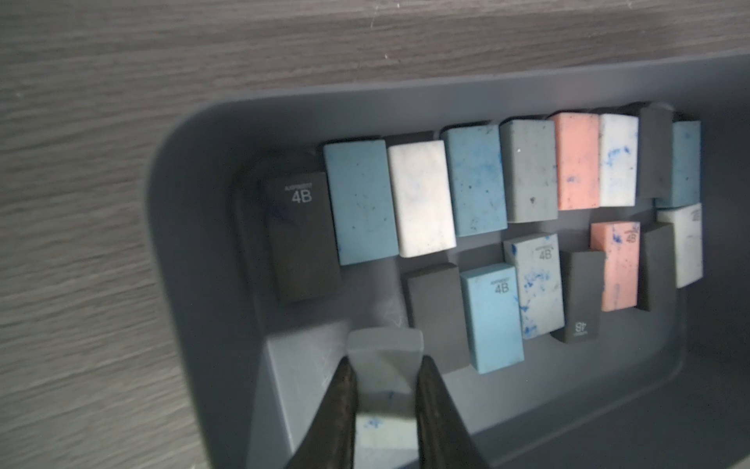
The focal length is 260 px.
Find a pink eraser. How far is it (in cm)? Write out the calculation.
Position in the image: (615, 237)
Edge pixels: (615, 221), (615, 310)
Span in the image = 310 - 221 = 89 px
Physical span: about 4.6 cm
Distance = focal length * physical span / span in the image = 260 * 4.6 / 89 = 13.4 cm
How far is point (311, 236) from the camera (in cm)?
10.0
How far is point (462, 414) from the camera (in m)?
0.137
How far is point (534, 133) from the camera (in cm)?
12.1
